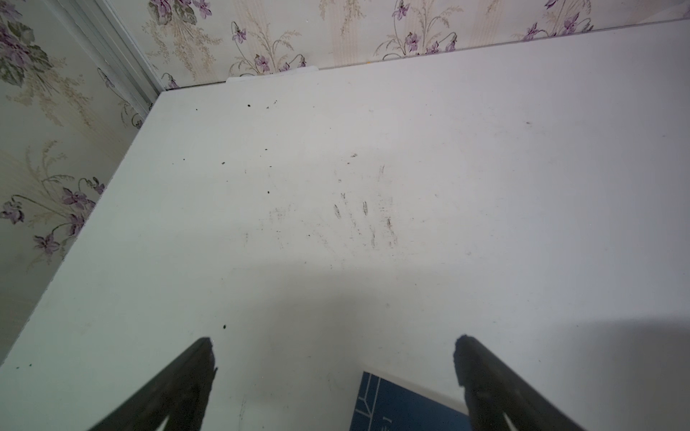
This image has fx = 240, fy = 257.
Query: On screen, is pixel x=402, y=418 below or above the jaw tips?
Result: Below.
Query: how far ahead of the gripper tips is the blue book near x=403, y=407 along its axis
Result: Around 0.4in.
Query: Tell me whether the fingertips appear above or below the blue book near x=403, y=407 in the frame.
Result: Above.
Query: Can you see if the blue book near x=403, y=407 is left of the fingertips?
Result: No.
